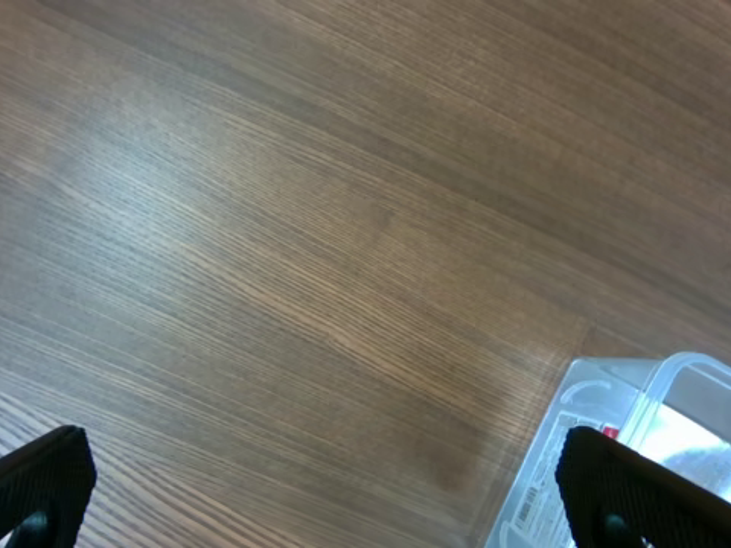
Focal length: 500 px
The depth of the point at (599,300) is 0.367 metres.
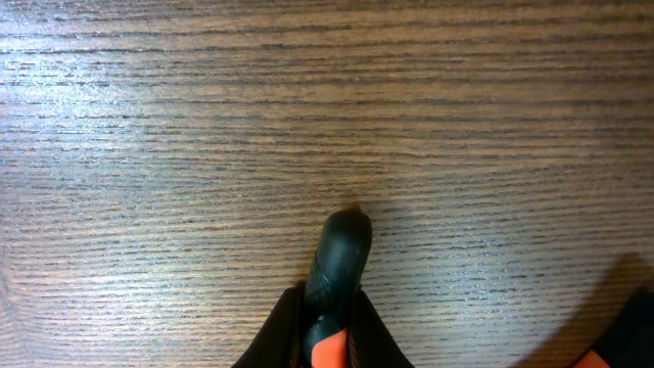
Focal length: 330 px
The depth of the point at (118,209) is 0.090 metres.
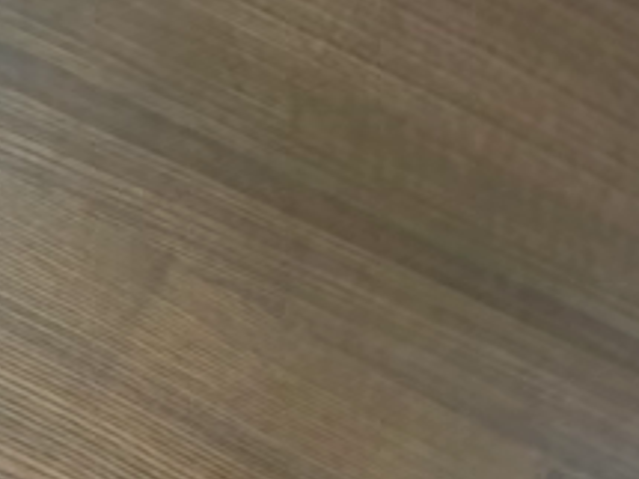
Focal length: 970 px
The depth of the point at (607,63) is 0.429 metres.
